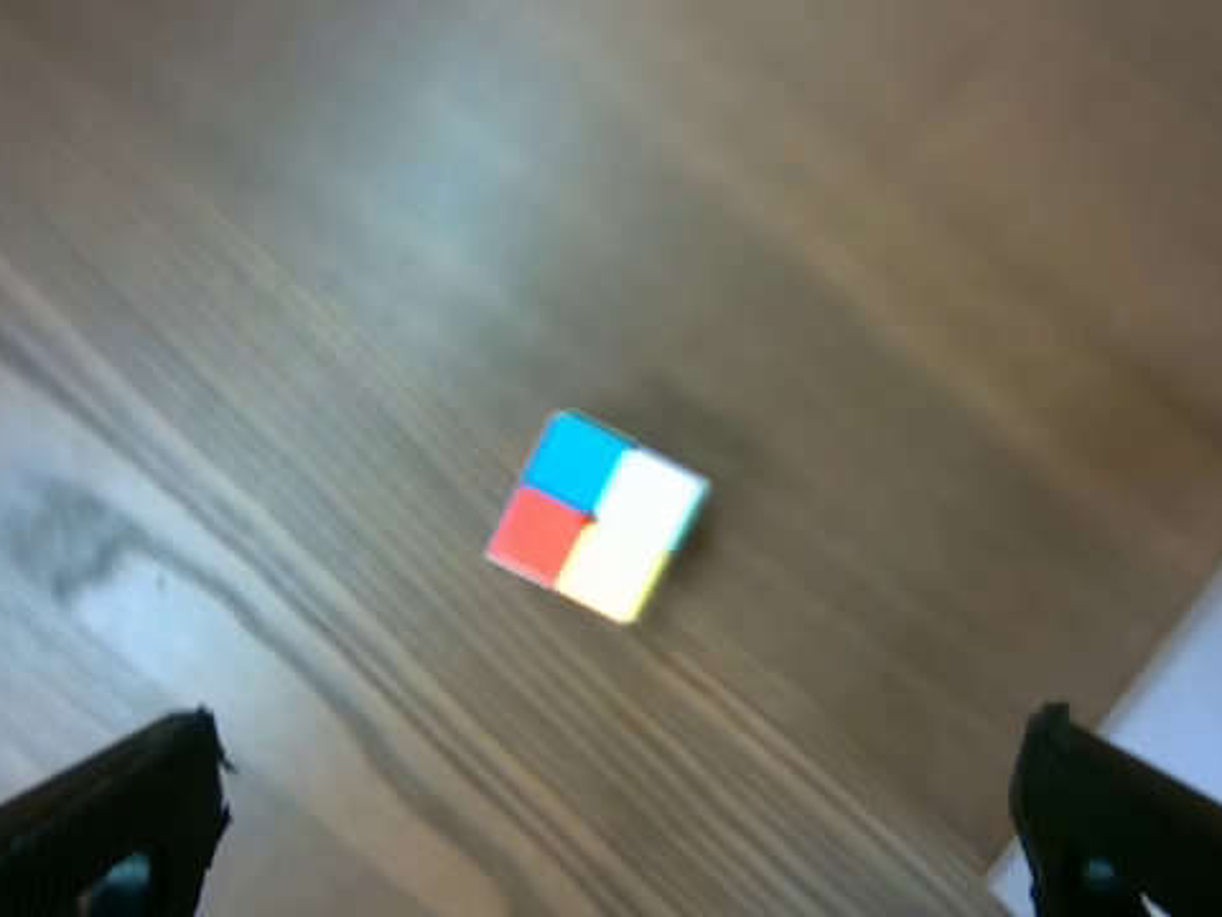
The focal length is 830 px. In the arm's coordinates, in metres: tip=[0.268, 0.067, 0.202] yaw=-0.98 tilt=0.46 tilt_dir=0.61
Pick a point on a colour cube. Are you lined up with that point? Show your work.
Colour cube: pixel (602, 510)
Where the gripper would land: (625, 566)
Offset right in the picture ≈ -0.008 m
Offset up in the picture ≈ 0.019 m
Picture right, in the arm's axes = (cos(yaw), sin(yaw)) = (cos(-0.98), sin(-0.98)) = (0.557, -0.830)
Picture up, in the arm's axes = (-sin(yaw), cos(yaw)) = (0.830, 0.557)
Move = offset right × picture right + offset up × picture up = -0.008 × (0.557, -0.830) + 0.019 × (0.830, 0.557) = (0.011, 0.017) m
Goal = tip + move = (0.268, 0.067) + (0.011, 0.017) = (0.279, 0.084) m
Distance to move = √(0.011² + 0.017²) = 0.02025 m
Lined up (within 0.02 m)? 0.02025 ≥ 0.02, so no
